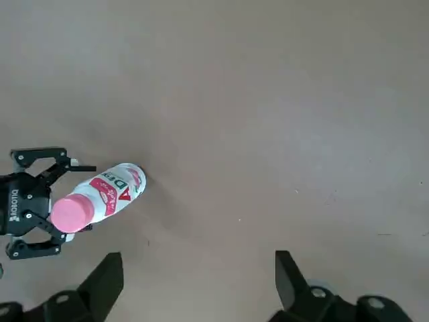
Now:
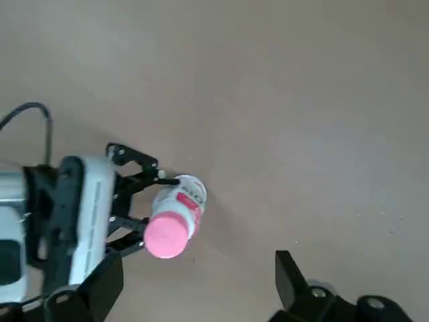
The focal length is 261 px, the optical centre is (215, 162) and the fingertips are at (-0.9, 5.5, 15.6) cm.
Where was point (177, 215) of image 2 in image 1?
[82, 196]
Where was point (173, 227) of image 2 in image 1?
[72, 206]
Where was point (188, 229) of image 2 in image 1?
[92, 208]
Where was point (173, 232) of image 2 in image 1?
[72, 210]
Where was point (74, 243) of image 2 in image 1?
out of view
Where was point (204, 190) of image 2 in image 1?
[141, 175]
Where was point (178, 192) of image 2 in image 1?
[94, 178]
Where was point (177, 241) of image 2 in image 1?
[77, 218]
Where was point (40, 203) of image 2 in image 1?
out of view
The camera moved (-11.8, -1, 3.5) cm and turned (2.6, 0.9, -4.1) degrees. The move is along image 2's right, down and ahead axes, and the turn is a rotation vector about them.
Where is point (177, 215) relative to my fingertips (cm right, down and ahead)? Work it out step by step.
Match in image 1: (82, 196)
Lens distortion: small
Corrected for the turn = (82, 196) rotated by (-2.6, -0.9, 4.1) degrees = (73, 199)
Parallax in x = 73 - 177 = -104 px
Pixels from centre = 73 - 215 = -142 px
Depth = (focal length × move right - pixels from centre × move ahead) / parallax = (261 × (-11.8) - (-142) × 3.5) / (-104) = (-3079.8 - (-497)) / (-104) = -2582.8 / (-104) = 24.8 cm
Right of the camera = (x - centre x) × depth / focal length = (177 - 215) × 24.8 / 261 = -3.6 cm
Down from the camera = (y - centre y) × depth / focal length = (215 - 162) × 24.8 / 261 = 5.0 cm
From the fingertips = (right, down, depth) - fingertips = (-3.6, 5.0, 24.8) - (-0.9, 5.5, 15.6) = (-2.7, -0.5, 9.2) cm
Between the fingers? no
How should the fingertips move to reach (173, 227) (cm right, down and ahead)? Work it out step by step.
Match in image 1: (72, 206)
Lens distortion: small
Corrected for the turn = (72, 206) rotated by (-2.6, -0.9, 4.1) degrees = (62, 208)
Parallax in x = 62 - 173 = -111 px
Pixels from centre = 62 - 215 = -153 px
Depth = (focal length × move right - pixels from centre × move ahead) / parallax = (261 × (-11.8) - (-153) × 3.5) / (-111) = (-3079.8 - (-535.5)) / (-111) = -2544.3 / (-111) = 22.9 cm
Right of the camera = (x - centre x) × depth / focal length = (173 - 215) × 22.9 / 261 = -3.7 cm
Down from the camera = (y - centre y) × depth / focal length = (227 - 162) × 22.9 / 261 = 5.7 cm
From the fingertips = (right, down, depth) - fingertips = (-3.7, 5.7, 22.9) - (-0.9, 5.5, 15.6) = (-2.8, 0.2, 7.3) cm
Between the fingers? no
